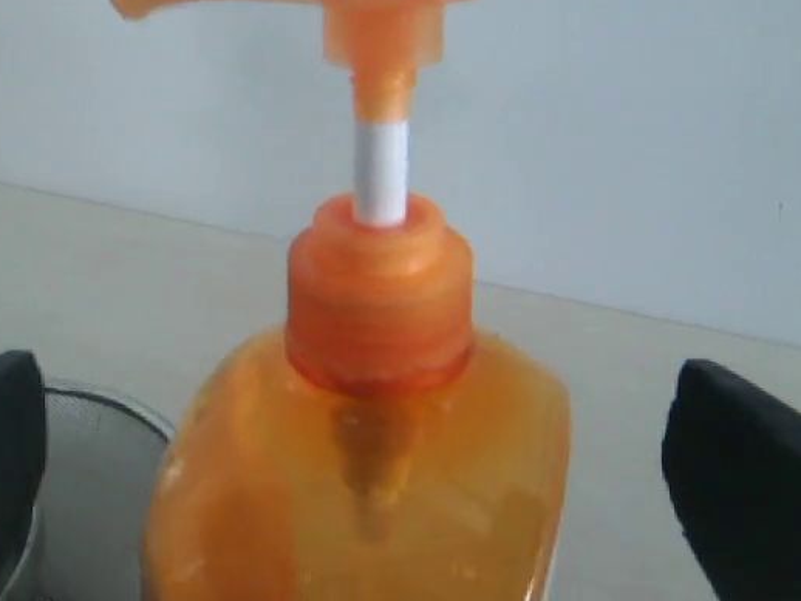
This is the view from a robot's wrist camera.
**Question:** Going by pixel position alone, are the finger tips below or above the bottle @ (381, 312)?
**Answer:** below

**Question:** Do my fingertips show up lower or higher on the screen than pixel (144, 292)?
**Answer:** lower

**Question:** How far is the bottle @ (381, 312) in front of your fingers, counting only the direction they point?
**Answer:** 0.014 m

